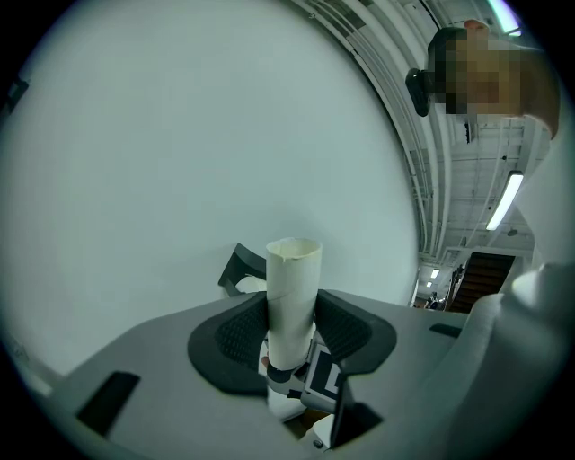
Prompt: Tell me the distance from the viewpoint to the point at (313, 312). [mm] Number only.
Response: 90

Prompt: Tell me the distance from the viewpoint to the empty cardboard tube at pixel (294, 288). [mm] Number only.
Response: 77

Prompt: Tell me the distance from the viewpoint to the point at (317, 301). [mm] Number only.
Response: 90

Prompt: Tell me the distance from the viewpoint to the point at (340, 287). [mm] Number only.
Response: 491

